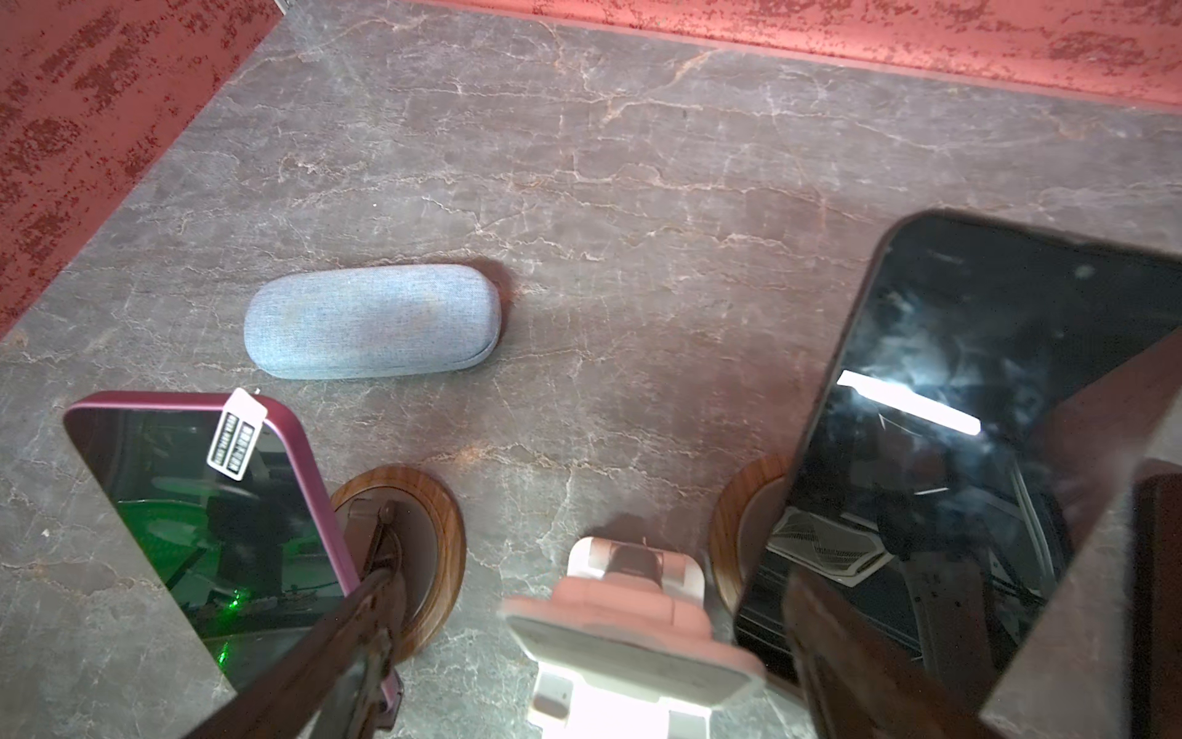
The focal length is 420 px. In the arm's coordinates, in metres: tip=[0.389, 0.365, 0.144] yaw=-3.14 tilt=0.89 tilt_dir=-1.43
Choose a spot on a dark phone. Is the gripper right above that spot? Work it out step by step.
Dark phone: pixel (960, 415)
Where the gripper would land: (584, 593)
Error right in the image ~ 0.104 m
Error up in the image ~ 0.041 m
Image right, in the arm's axes = (cos(yaw), sin(yaw)) = (cos(-3.14), sin(-3.14)) = (-1.000, -0.002)
Image up, in the arm's axes = (-sin(yaw), cos(yaw)) = (0.002, -1.000)
Move = error right * image right + error up * image up = 0.104 * (-1.000, -0.002) + 0.041 * (0.002, -1.000) = (-0.104, -0.041) m
Target = tip + move = (0.389, 0.365) + (-0.104, -0.041) = (0.285, 0.324) m
Distance to move = sqrt((-0.104)**2 + (-0.041)**2) = 0.112 m
Lined up (within 0.02 m)? 0.112 >= 0.02, so no
